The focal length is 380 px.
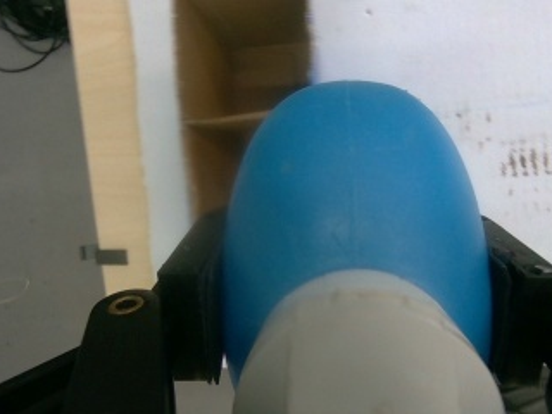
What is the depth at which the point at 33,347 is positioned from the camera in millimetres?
1323

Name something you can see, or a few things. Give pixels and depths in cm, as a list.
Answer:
- box (232, 95): 41.3 cm
- bottle (354, 207): 7.2 cm

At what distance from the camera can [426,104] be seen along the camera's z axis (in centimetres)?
40.2

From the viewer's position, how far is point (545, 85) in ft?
1.241

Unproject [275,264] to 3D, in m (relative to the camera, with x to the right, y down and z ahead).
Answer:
(0.000, 0.011, 0.074)

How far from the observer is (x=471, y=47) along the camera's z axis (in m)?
0.387

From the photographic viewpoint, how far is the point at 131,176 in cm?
48.8

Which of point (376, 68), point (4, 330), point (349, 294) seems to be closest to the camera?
point (349, 294)

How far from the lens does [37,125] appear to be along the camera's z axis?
1.223m

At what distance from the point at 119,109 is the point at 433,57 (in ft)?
1.237

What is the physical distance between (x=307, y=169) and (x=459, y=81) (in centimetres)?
39.3

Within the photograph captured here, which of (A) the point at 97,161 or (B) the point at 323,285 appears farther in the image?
(A) the point at 97,161

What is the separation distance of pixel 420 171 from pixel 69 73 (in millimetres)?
1346

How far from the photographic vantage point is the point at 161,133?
0.467 m

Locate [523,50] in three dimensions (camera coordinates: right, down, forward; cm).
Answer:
(26.4, -16.7, 37.9)

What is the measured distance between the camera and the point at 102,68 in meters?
0.477

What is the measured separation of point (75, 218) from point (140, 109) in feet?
2.998
